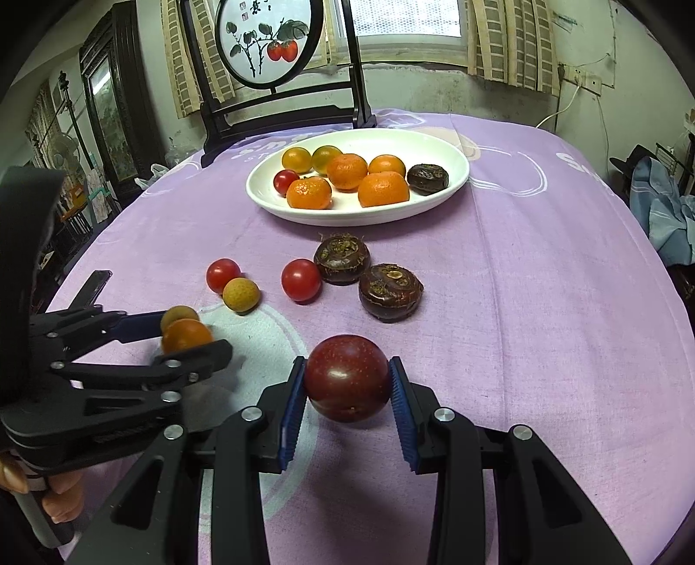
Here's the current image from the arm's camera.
between the white oval plate at (x=416, y=147) and the cherry tomato at (x=300, y=277) which is further from camera
Tell me briefly. Answer: The white oval plate lies farther out.
How much is the width of the cherry tomato at (x=300, y=277), in meters? Tell me briefly. Answer: About 0.027 m.
If I drew a straight line from the orange at (x=380, y=189) to the red tomato at (x=223, y=269), how long would it be, in meters? Tell me briefly. Answer: Around 0.142 m, point to point.
